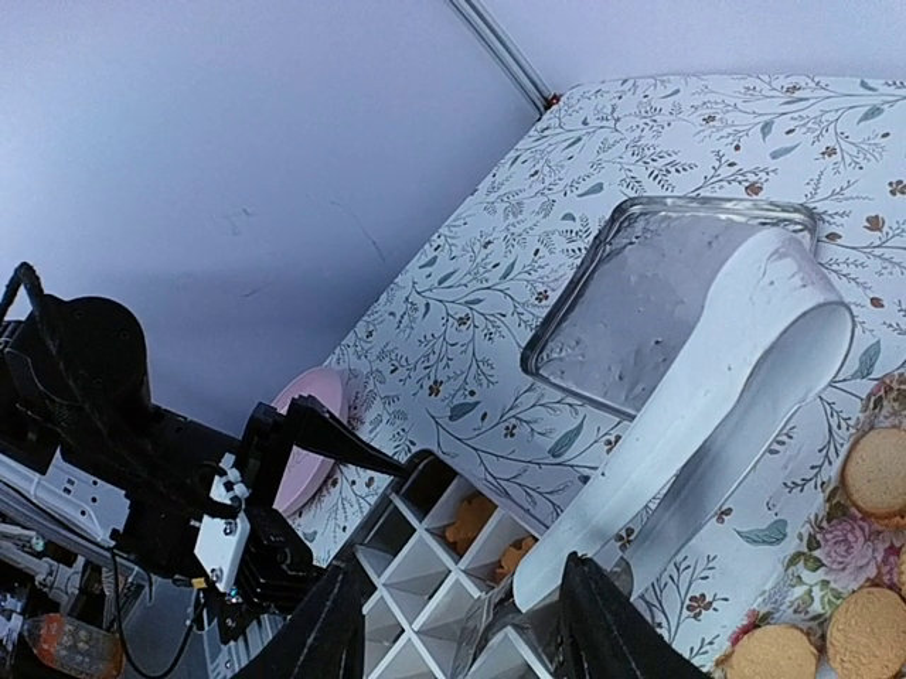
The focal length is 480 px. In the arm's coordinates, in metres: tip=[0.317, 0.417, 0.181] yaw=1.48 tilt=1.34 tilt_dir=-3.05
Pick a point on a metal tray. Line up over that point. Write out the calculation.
Metal tray: pixel (596, 350)
Going straight down, the gripper lands at: (681, 646)
Offset right in the image ~ -0.004 m
Offset up in the image ~ 0.207 m
Image right, in the arm's axes = (cos(yaw), sin(yaw)) = (cos(1.48), sin(1.48)) = (0.091, 0.996)
Image up, in the arm's axes = (-sin(yaw), cos(yaw)) = (-0.996, 0.091)
Move = offset right * image right + offset up * image up = -0.004 * (0.091, 0.996) + 0.207 * (-0.996, 0.091) = (-0.207, 0.015) m
New position = tip + move = (0.317, 0.417) + (-0.207, 0.015) = (0.110, 0.432) m
Distance to move = sqrt((-0.207)**2 + 0.015**2) = 0.208 m
Already lined up (within 0.02 m)? 0.208 >= 0.02, so no
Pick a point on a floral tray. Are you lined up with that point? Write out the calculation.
Floral tray: pixel (844, 552)
Going straight down, the gripper lands at: (681, 646)
Offset right in the image ~ 0.088 m
Offset up in the image ~ 0.013 m
Image right, in the arm's axes = (cos(yaw), sin(yaw)) = (cos(1.48), sin(1.48)) = (0.091, 0.996)
Image up, in the arm's axes = (-sin(yaw), cos(yaw)) = (-0.996, 0.091)
Move = offset right * image right + offset up * image up = 0.088 * (0.091, 0.996) + 0.013 * (-0.996, 0.091) = (-0.005, 0.089) m
New position = tip + move = (0.317, 0.417) + (-0.005, 0.089) = (0.312, 0.506) m
Distance to move = sqrt((-0.005)**2 + 0.089**2) = 0.089 m
Lined up (within 0.02 m)? 0.089 >= 0.02, so no
